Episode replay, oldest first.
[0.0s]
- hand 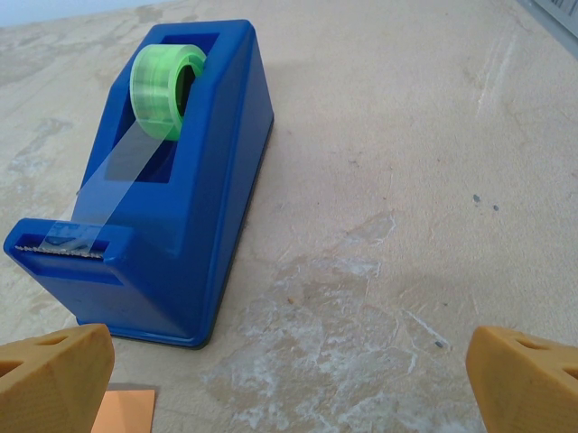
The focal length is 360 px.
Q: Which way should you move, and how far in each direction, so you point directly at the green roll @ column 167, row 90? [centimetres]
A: 5 cm to the left, 5 cm up
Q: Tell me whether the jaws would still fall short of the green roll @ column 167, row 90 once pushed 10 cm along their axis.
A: No
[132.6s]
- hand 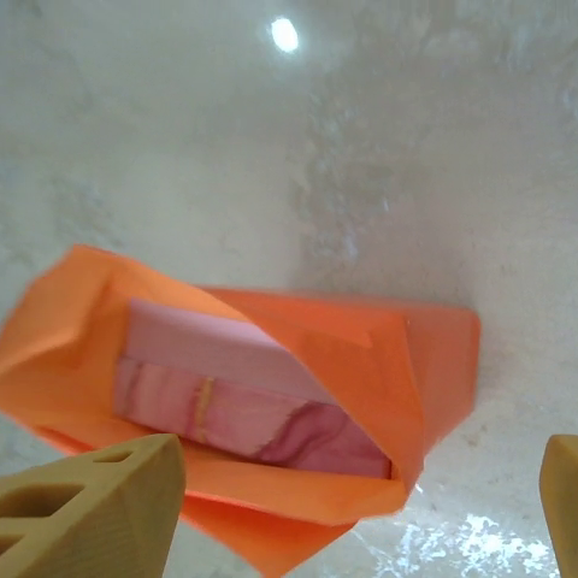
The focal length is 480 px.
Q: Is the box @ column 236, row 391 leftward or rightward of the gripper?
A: Left
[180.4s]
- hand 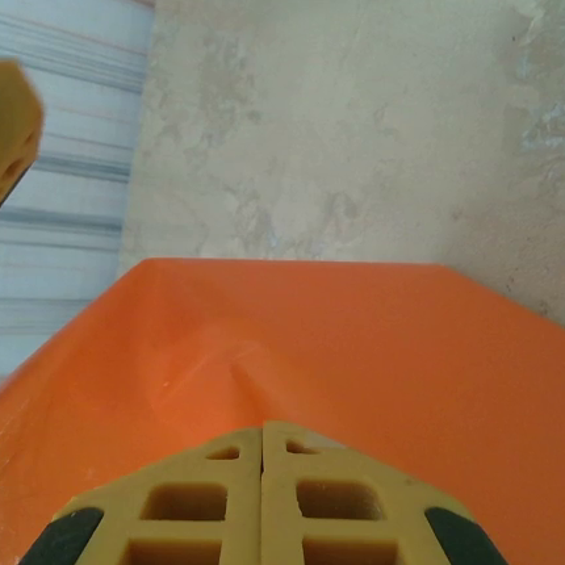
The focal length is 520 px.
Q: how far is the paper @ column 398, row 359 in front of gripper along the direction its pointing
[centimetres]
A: ~5 cm
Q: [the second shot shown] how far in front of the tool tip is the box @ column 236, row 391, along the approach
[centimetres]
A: ~10 cm
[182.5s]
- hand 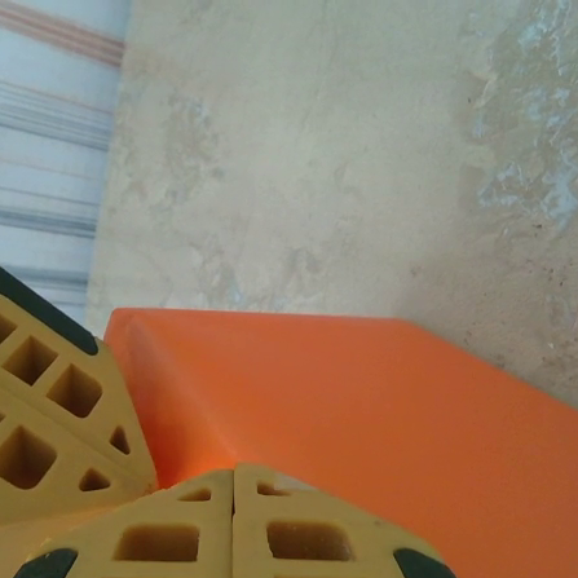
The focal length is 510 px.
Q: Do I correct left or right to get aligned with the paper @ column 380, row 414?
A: Right
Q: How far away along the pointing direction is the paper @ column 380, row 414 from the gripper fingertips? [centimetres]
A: ~4 cm
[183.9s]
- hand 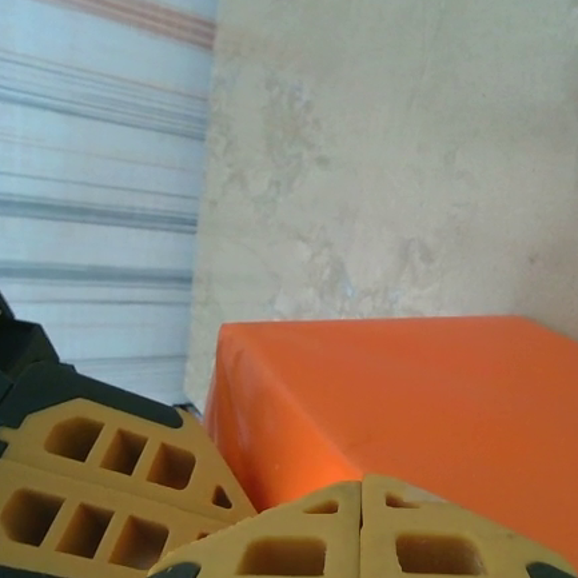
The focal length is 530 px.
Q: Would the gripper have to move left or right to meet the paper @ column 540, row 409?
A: Right
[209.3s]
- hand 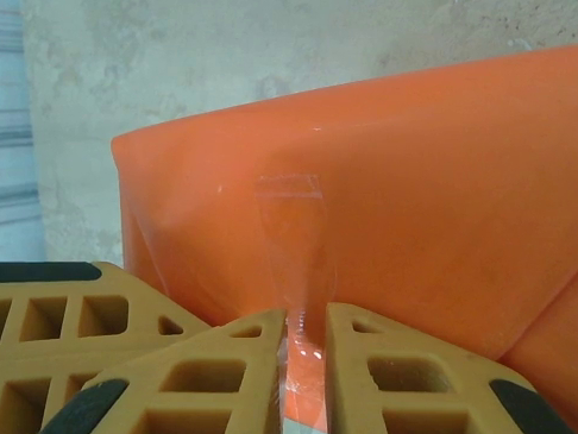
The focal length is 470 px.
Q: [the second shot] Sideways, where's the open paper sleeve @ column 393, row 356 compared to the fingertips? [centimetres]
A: 1 cm to the right
